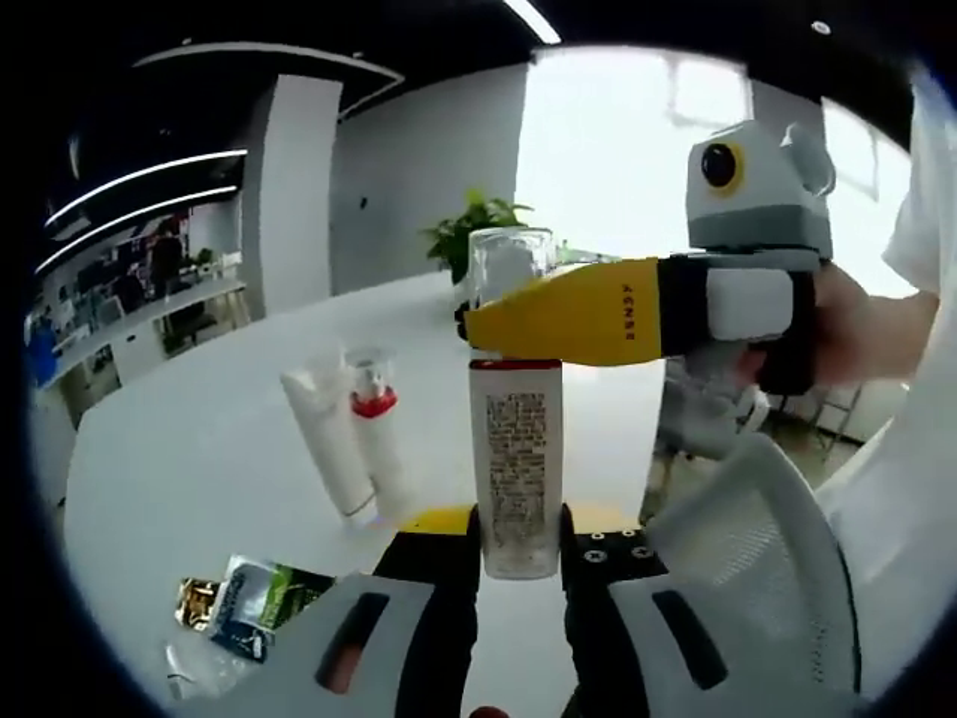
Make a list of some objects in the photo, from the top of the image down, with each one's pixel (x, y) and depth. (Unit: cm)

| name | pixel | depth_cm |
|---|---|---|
| green potted plant | [449, 240] | 92.5 |
| white squeeze tube | [317, 395] | 19.8 |
| white squeeze tube | [516, 404] | 8.5 |

